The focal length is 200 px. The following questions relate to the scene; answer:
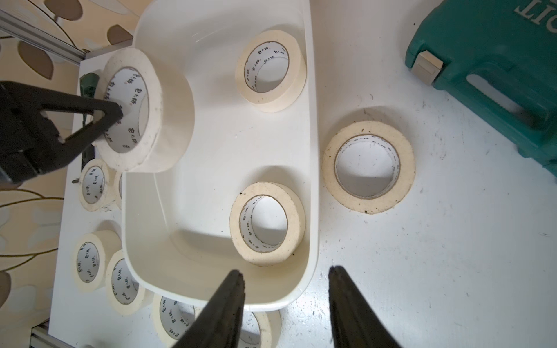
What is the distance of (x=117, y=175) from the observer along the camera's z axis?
444mm

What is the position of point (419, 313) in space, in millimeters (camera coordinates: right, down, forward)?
(179, 174, 253)

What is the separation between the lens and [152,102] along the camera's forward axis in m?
0.190

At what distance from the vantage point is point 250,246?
0.994 feet

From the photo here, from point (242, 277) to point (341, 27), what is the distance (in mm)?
368

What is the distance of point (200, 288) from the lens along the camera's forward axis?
0.947ft

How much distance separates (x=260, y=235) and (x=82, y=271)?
18.06 inches

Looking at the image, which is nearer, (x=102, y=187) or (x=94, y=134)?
(x=94, y=134)

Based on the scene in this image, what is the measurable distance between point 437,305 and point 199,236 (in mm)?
379

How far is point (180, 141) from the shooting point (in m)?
0.211

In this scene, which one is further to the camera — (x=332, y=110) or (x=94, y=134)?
(x=332, y=110)

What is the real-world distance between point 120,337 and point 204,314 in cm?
56.2

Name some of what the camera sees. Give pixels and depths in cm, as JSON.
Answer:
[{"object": "teal tool case", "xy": [497, 60], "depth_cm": 21.2}]

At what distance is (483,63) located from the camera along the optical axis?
0.719ft

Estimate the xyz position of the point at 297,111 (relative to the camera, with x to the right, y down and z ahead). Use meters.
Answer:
(0.026, -0.094, 0.330)

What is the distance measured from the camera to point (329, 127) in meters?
0.311

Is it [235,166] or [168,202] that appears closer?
[235,166]

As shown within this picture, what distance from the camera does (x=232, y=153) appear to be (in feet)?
1.198
